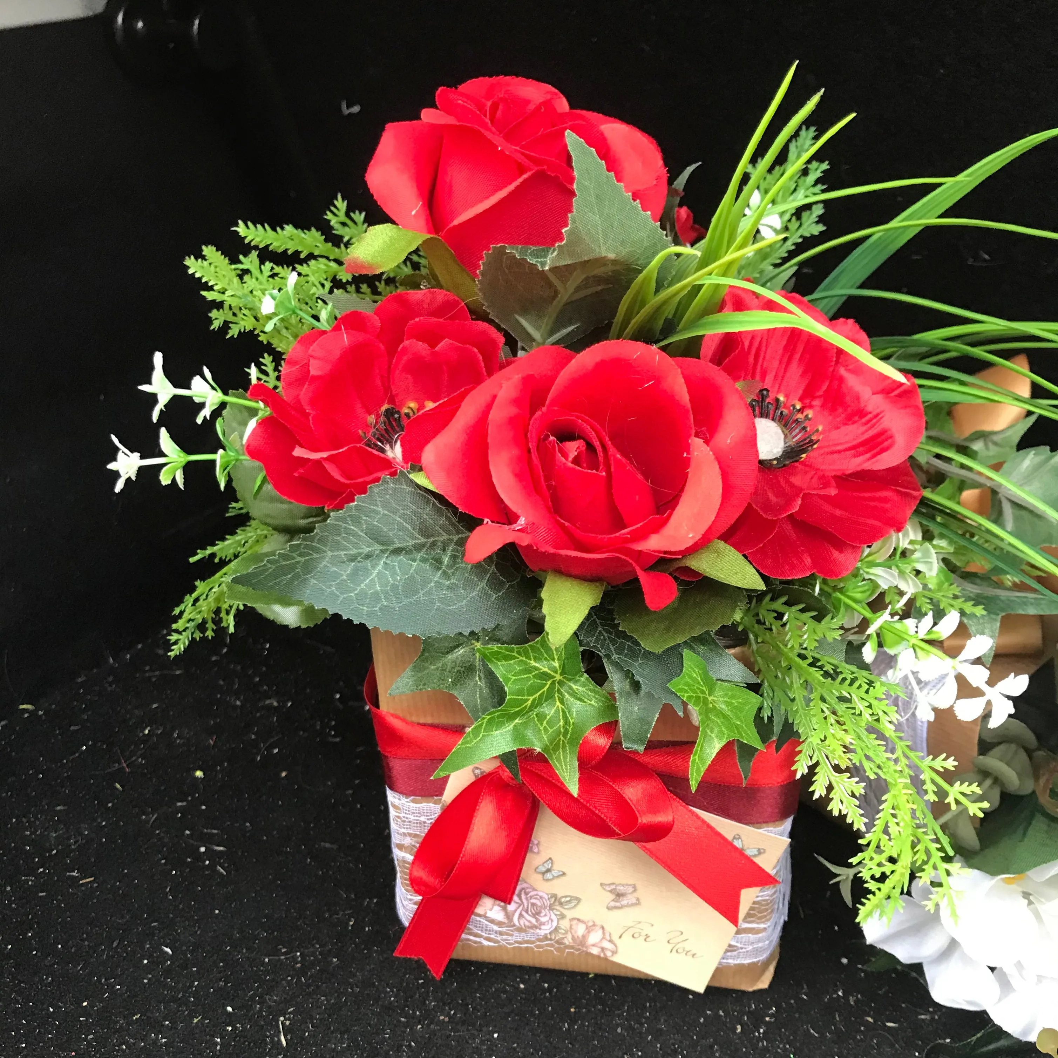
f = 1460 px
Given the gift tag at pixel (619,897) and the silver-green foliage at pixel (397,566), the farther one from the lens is the gift tag.
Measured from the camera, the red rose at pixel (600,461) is 35cm away.
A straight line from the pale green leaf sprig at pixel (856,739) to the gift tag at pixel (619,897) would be 11cm long.
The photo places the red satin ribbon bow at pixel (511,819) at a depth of 46cm.
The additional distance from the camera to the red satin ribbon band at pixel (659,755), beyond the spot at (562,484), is 10cm.
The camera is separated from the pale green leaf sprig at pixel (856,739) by 41cm.
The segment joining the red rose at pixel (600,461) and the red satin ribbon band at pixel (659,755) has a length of 13cm.
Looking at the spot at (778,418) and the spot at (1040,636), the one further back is the spot at (1040,636).
